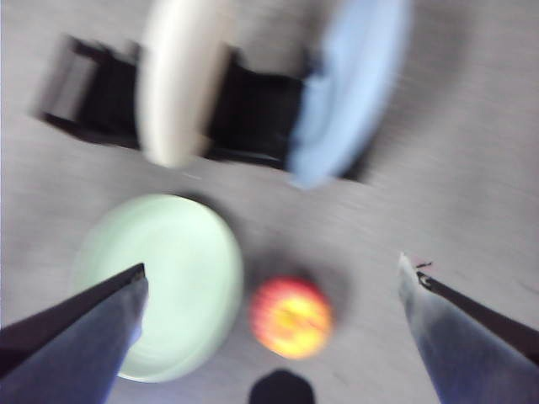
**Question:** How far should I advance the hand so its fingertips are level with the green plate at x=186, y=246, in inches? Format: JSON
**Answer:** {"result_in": 10.8}

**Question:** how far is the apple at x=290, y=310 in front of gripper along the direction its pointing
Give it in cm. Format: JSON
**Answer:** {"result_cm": 15.8}

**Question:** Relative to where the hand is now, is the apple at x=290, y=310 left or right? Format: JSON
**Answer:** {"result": "right"}

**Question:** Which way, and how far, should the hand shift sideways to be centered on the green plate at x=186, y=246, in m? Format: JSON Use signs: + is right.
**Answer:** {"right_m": -0.103}

